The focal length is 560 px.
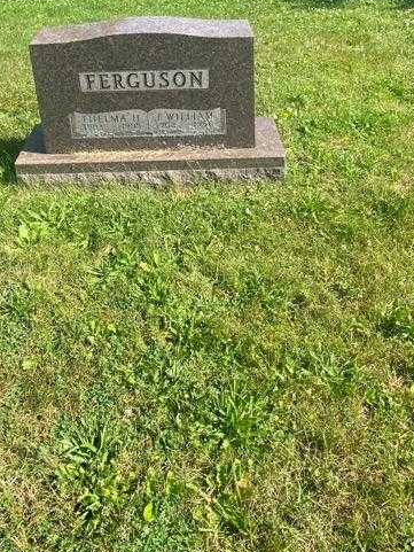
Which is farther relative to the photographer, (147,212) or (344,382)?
(147,212)

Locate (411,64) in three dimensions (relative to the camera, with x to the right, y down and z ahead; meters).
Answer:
(2.17, -2.25, 5.75)

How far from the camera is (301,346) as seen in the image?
9.18 ft

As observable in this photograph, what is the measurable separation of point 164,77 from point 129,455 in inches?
94.3

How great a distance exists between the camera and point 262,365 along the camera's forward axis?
2.72 m

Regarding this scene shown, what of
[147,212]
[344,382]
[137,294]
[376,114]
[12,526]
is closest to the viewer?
[12,526]

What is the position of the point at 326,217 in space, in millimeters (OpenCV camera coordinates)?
(757, -390, 3602)

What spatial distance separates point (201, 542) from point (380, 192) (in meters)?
2.54

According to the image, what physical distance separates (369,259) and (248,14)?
5653mm

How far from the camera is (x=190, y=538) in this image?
2.15m

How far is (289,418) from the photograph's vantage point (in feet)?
8.23

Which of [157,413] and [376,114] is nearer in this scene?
[157,413]

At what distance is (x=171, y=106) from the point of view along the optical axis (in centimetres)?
379

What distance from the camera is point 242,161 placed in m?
3.88

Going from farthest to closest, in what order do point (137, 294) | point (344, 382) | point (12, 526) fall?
point (137, 294), point (344, 382), point (12, 526)

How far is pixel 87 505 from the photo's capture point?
2.25 meters

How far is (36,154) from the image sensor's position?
398 centimetres

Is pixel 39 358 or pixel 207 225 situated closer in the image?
pixel 39 358

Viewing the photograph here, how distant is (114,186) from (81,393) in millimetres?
1779

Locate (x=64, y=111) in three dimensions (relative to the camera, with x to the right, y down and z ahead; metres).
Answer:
(-1.01, -1.16, 3.79)

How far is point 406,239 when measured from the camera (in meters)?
3.43

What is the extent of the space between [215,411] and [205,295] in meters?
0.70

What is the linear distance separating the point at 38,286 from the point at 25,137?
203cm
